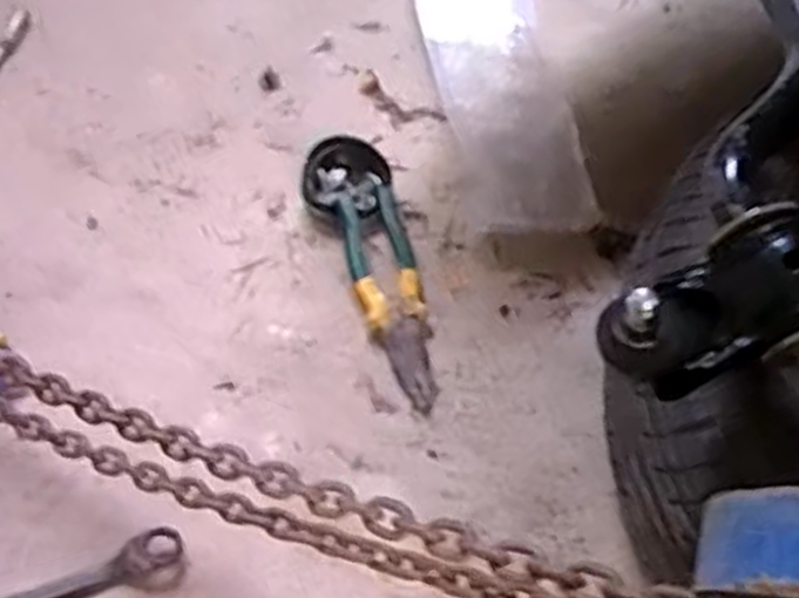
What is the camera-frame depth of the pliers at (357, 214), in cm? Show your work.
Edges: (312, 147), (436, 399)
Physical span across the line of sight ~ 23.0 cm
Apparent span = sqrt((436 - 312)**2 + (399 - 147)**2) = 281 px
Focal length ~ 930 px
Depth = focal length * physical span / apparent span = 930 * 23.0 / 281 = 76.1 cm
